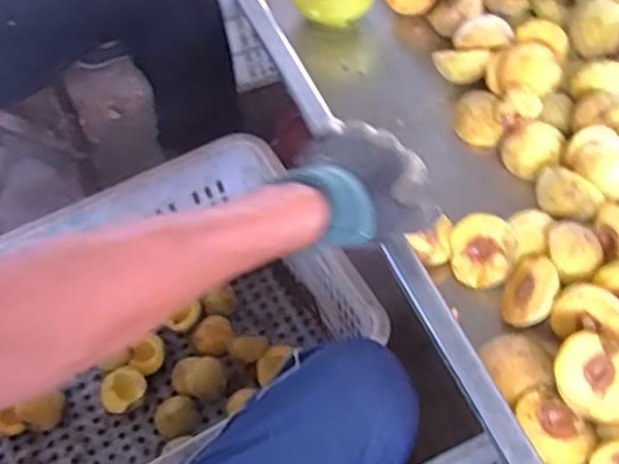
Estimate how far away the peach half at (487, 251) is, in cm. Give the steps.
Opposite edges: (482, 213), (482, 290)
Real size ≈ 6.8 cm
Size in pixels = 290 - 213 = 77 px
Focal length ≈ 690 px
Depth = focal length × real size / size in pixels = 690 × 6.8 / 77 = 60.9 cm
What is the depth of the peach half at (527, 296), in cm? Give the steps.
Opposite edges: (529, 257), (529, 327)
Real size ≈ 5.9 cm
Size in pixels = 327 - 257 = 70 px
Depth = focal length × real size / size in pixels = 690 × 5.9 / 70 = 58.2 cm
